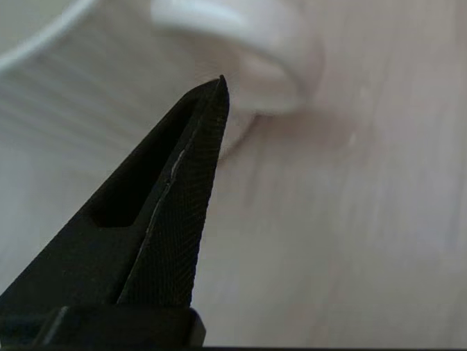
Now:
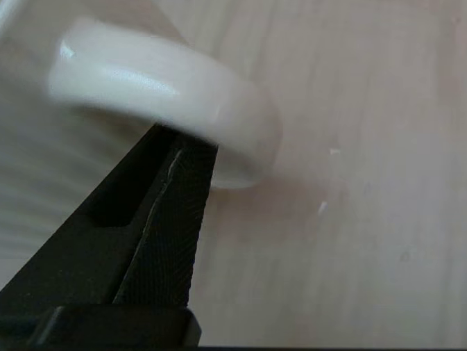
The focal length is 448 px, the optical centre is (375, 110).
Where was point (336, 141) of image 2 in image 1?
[366, 81]
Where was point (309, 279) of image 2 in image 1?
[341, 193]
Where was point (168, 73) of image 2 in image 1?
[238, 5]
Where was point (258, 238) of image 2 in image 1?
[298, 159]
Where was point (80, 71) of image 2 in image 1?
[171, 1]
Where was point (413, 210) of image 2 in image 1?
[432, 139]
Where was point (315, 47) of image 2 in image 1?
[347, 0]
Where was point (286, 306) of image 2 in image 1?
[322, 214]
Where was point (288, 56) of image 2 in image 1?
[323, 7]
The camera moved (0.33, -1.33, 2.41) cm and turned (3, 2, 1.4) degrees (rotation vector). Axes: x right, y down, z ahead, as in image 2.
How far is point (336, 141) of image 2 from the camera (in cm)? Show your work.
In image 1: (366, 81)
Lens distortion: small
With the camera's turn undone = (366, 81) rotated by (-3, -2, -1.4) degrees = (350, 105)
Disparity in y = 105 - 141 = -36 px
Pixels from centre = 105 - 110 = -5 px
Depth = (focal length · move down - pixels from centre · move ahead) / disparity = (448 · (-1.33) - (-5) · 2.41) / (-36) = (-595.84 - (-12.05)) / (-36) = -583.79 / (-36) = 16.2 cm
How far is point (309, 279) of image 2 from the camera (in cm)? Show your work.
In image 1: (341, 193)
Lens distortion: small
With the camera's turn undone = (341, 193) rotated by (-3, -2, -1.4) degrees = (327, 219)
Disparity in y = 219 - 279 = -60 px
Pixels from centre = 219 - 110 = 109 px
Depth = (focal length · move down - pixels from centre · move ahead) / disparity = (448 · (-1.33) - 109 · 2.41) / (-60) = (-595.84 - 262.69) / (-60) = -858.53 / (-60) = 14.3 cm
